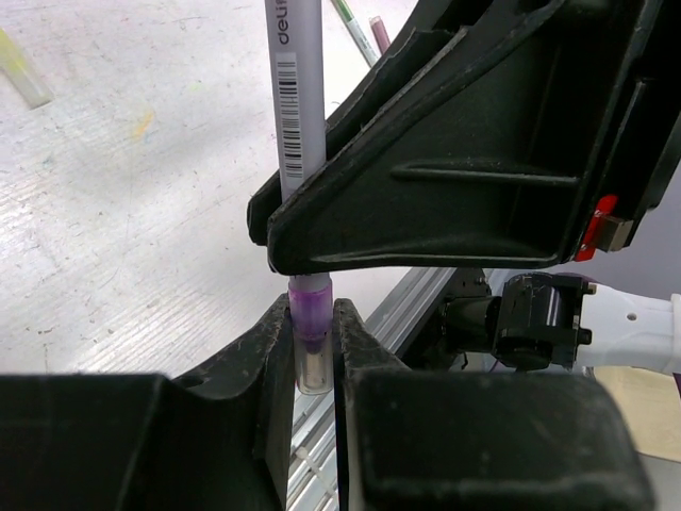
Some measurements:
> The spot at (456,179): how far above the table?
about 23 centimetres
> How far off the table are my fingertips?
about 17 centimetres
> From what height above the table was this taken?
about 28 centimetres
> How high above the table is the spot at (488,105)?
about 24 centimetres
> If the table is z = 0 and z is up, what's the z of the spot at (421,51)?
about 22 centimetres
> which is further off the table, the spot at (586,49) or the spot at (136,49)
the spot at (586,49)
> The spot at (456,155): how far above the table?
about 23 centimetres
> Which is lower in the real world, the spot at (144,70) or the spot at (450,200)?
the spot at (144,70)
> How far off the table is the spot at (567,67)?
about 25 centimetres
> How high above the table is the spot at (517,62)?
about 24 centimetres
